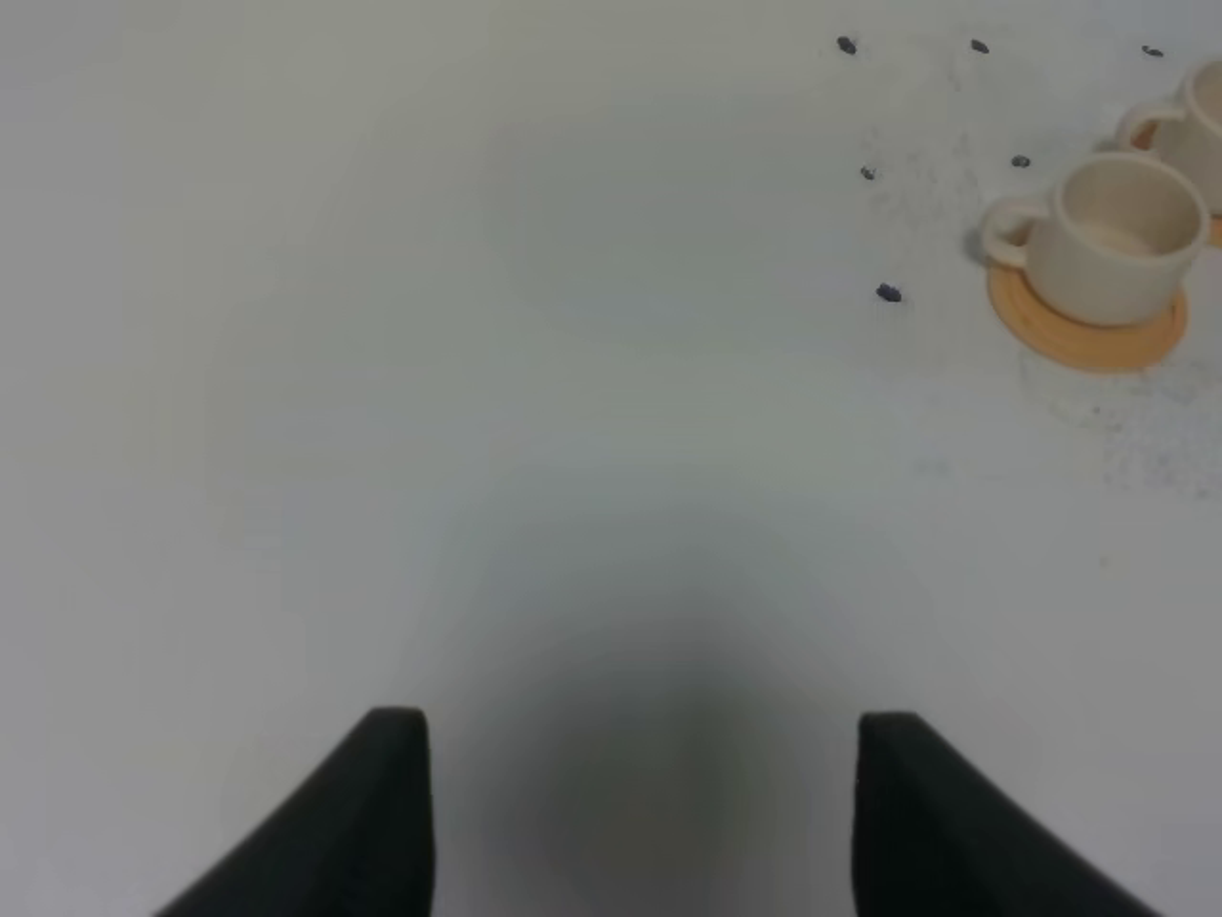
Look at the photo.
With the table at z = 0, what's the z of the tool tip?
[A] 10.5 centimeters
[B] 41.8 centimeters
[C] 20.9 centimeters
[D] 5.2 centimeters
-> [C] 20.9 centimeters
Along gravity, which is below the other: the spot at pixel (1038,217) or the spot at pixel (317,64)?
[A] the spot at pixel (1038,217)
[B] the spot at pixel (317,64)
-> [B] the spot at pixel (317,64)
